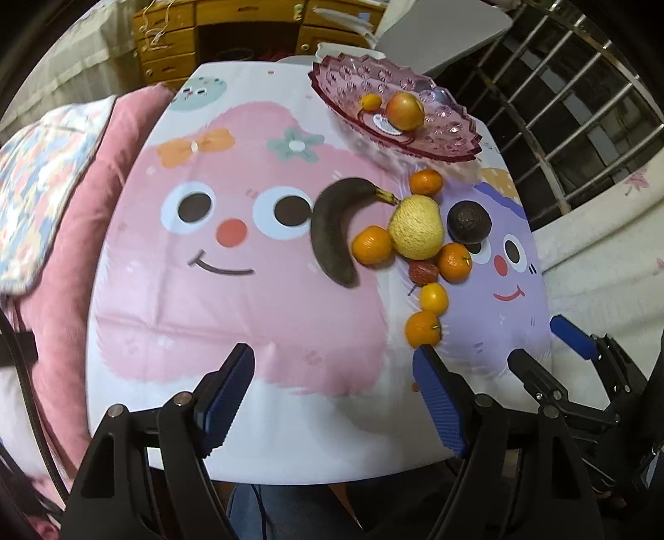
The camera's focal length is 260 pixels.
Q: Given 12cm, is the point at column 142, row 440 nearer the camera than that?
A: Yes.
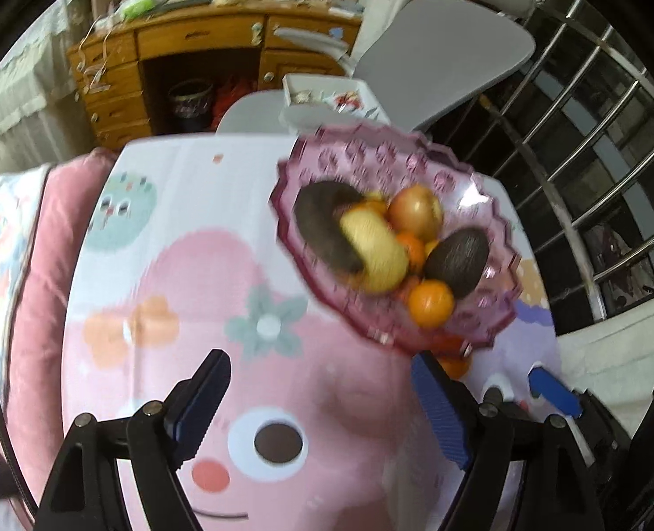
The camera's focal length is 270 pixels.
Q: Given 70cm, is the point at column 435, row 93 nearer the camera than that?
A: Yes.
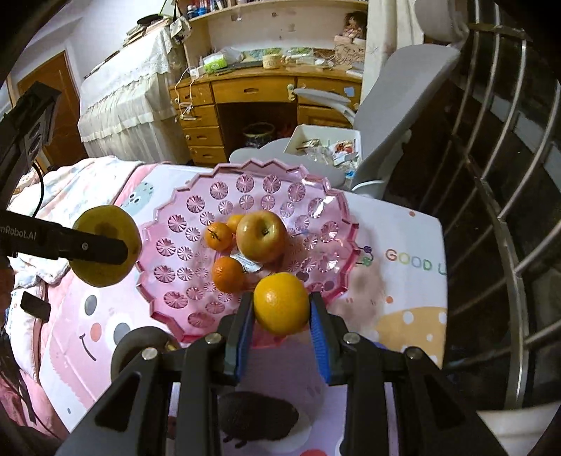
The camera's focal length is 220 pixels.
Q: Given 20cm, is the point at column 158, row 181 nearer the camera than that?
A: No.
